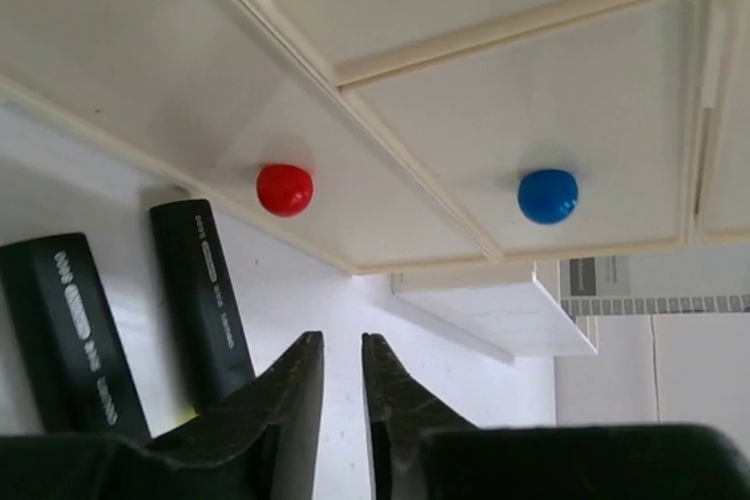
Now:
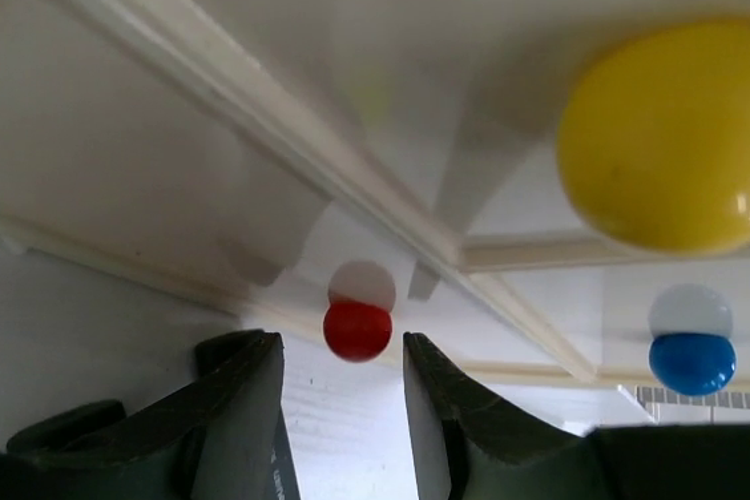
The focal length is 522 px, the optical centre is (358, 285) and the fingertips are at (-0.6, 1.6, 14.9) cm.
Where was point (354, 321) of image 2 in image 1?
[283, 183]
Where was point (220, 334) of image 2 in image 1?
[171, 201]
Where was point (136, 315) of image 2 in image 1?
[96, 174]
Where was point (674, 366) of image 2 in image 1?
[535, 203]
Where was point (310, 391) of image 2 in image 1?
[256, 271]
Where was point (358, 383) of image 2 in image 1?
[297, 274]
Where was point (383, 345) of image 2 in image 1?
[304, 200]
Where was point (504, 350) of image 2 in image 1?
[433, 239]
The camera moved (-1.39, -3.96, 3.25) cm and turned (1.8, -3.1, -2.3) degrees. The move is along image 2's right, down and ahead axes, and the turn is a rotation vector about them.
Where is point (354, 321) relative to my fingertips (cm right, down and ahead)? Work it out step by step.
In image 1: (283, 183)
Lens distortion: small
With the camera's turn undone = (283, 183) rotated by (-1.8, 3.1, 2.3) degrees = (316, 198)
Disparity in y = 198 − 321 = -123 px
Pixels from centre = 198 − 285 = -87 px
Depth = (focal length × move down − pixels from centre × move ahead) ÷ disparity = (522 × (-3.96) − (-87) × 3.25) ÷ (-123) = (-2067.12 − (-282.75)) ÷ (-123) = -1784.37 ÷ (-123) = 14.5 cm
Right of the camera = (x − centre x) × depth ÷ focal length = (354 − 358) × 14.5 ÷ 522 = -0.1 cm
Down from the camera = (y − centre y) × depth ÷ focal length = (321 − 285) × 14.5 ÷ 522 = 1.0 cm
From the fingertips = (right, down, depth) − fingertips = (-0.1, 1.0, 14.5) − (-0.6, 1.6, 14.9) = (0.5, -0.6, -0.4) cm
Between the fingers? yes
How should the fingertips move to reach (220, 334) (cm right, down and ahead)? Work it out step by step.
In image 1: (171, 201)
Lens distortion: small
With the camera's turn undone = (171, 201) rotated by (-1.8, 3.1, 2.3) degrees = (206, 212)
Disparity in y = 212 − 334 = -122 px
Pixels from centre = 212 − 285 = -73 px
Depth = (focal length × move down − pixels from centre × move ahead) ÷ disparity = (522 × (-3.96) − (-73) × 3.25) ÷ (-122) = (-2067.12 − (-237.25)) ÷ (-122) = -1829.87 ÷ (-122) = 15.0 cm
Right of the camera = (x − centre x) × depth ÷ focal length = (220 − 358) × 15.0 ÷ 522 = -4.0 cm
Down from the camera = (y − centre y) × depth ÷ focal length = (334 − 285) × 15.0 ÷ 522 = 1.4 cm
From the fingertips = (right, down, depth) − fingertips = (-4.0, 1.4, 15.0) − (-0.6, 1.6, 14.9) = (-3.4, -0.2, 0.1) cm
Between the fingers? maybe
